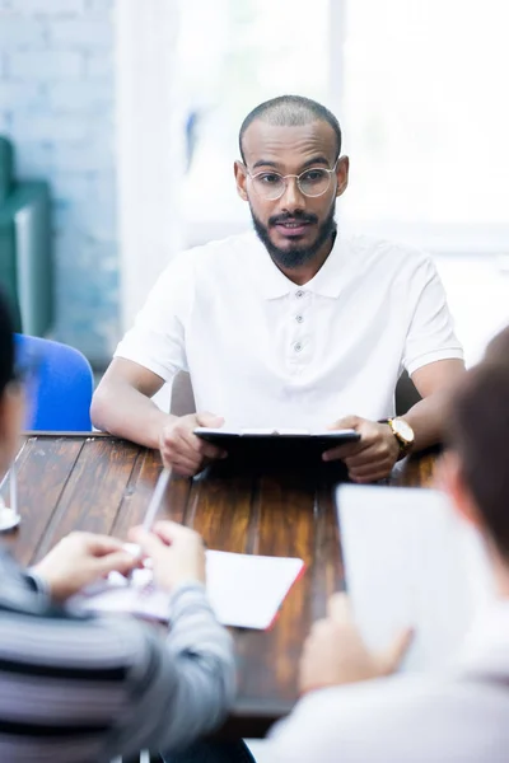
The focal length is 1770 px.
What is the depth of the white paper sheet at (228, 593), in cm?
187.1
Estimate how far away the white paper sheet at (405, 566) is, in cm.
189.6
